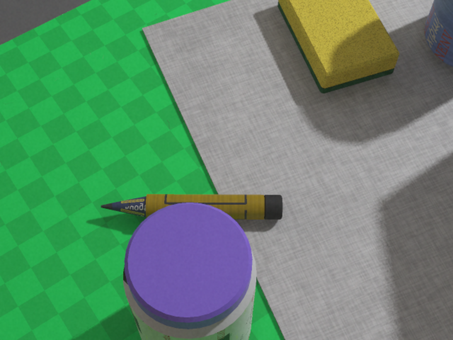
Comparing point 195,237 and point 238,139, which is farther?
point 238,139

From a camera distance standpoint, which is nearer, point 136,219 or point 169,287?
point 169,287

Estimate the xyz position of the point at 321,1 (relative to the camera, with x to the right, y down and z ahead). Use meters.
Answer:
(0.074, -0.131, 0.560)

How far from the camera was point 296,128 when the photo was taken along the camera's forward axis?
533 millimetres

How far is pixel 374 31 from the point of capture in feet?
1.790

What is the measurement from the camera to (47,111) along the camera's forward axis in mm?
543

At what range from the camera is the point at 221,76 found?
55.6cm

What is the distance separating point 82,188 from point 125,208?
4.3cm

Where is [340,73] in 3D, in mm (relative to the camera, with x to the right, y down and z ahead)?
(84, -71, 530)

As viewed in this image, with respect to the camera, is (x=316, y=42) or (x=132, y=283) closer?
(x=132, y=283)

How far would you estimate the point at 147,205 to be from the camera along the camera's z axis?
1.587 feet

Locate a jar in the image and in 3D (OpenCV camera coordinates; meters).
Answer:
(190, 275), at (-0.018, 0.053, 0.360)

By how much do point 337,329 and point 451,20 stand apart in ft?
0.780

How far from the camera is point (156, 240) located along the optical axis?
1.212 ft

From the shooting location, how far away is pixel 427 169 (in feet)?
1.696

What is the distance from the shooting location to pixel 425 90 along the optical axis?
1.805 ft

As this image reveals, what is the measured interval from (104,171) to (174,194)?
0.199ft

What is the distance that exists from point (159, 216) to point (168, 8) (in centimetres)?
26.7
